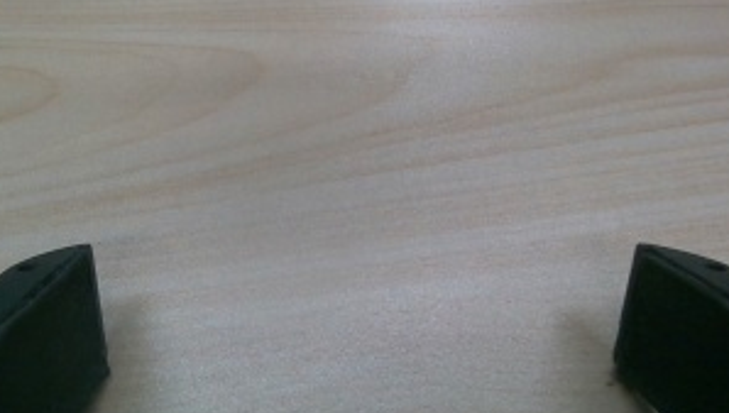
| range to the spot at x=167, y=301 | 9.9 centimetres |
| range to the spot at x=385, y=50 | 13.5 centimetres |
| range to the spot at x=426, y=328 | 10.2 centimetres |
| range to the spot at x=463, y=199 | 11.7 centimetres |
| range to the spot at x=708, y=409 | 7.4 centimetres |
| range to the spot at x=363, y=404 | 9.4 centimetres |
